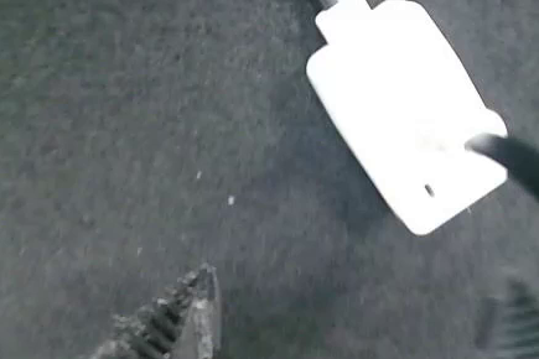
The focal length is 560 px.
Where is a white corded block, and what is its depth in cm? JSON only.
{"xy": [390, 81], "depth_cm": 12.9}
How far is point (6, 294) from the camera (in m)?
0.145
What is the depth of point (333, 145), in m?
0.149
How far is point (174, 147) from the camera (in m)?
0.140
